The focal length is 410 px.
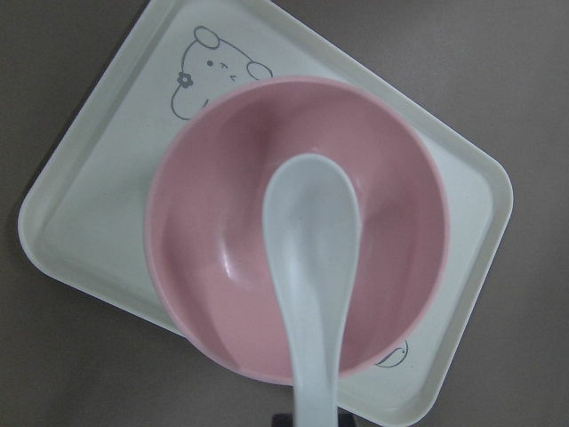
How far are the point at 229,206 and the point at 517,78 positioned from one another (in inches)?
11.35

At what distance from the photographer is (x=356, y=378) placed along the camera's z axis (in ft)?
0.983

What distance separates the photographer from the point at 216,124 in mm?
186

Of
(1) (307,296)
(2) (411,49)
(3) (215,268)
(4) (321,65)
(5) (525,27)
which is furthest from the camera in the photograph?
(5) (525,27)

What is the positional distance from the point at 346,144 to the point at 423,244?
64 mm

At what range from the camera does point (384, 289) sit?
218 millimetres

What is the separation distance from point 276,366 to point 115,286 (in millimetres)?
123

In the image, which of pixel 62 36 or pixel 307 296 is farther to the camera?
pixel 62 36

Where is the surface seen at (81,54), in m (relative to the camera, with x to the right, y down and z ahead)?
(-0.125, -0.099, 0.253)

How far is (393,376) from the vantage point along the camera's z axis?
30.8 cm

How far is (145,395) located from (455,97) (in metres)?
0.316

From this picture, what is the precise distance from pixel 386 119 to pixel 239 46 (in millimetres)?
138

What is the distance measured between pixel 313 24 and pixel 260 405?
270 mm

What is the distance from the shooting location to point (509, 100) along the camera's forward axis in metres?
0.353

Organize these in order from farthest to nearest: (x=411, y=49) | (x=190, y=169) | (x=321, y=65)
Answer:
(x=411, y=49), (x=321, y=65), (x=190, y=169)

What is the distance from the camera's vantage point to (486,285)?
0.337m

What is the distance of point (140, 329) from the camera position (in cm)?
25.6

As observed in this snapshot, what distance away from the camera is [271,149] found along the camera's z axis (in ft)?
0.719

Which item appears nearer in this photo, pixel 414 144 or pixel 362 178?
pixel 414 144

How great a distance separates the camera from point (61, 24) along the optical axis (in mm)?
251

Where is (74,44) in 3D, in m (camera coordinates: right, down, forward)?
(-0.129, -0.105, 0.252)

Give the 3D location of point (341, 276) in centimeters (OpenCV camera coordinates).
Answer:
(2.3, 2.5, 17.0)

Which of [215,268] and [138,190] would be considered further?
[138,190]
